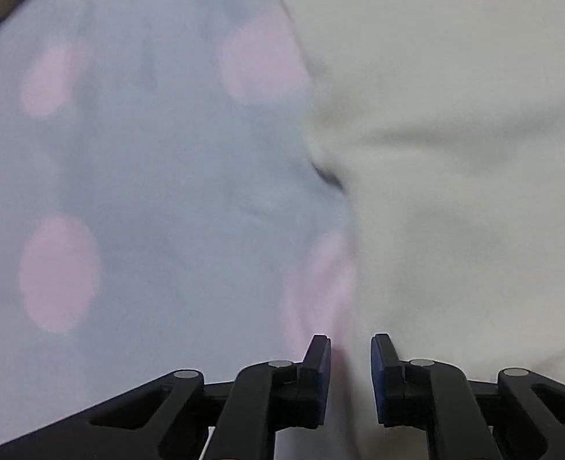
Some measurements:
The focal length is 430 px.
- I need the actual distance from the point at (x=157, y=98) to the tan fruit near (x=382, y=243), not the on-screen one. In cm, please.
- No tan fruit in view, so I can't say.
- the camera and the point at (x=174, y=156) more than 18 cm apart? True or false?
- True.
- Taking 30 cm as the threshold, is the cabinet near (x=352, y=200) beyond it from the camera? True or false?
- I don't see the cabinet anywhere in the frame.
